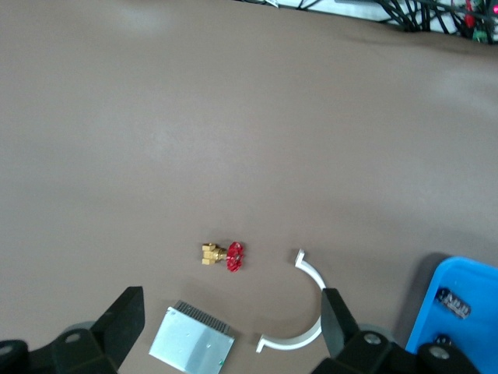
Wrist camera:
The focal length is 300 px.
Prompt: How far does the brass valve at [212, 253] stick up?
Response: Approx. 1.0 inches.

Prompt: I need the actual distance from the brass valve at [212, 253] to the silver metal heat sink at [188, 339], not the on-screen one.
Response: Approx. 6.2 inches.

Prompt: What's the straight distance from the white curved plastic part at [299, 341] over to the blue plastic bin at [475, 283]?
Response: Approx. 12.6 inches.

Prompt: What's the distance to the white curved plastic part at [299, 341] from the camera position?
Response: Approx. 21.0 inches.

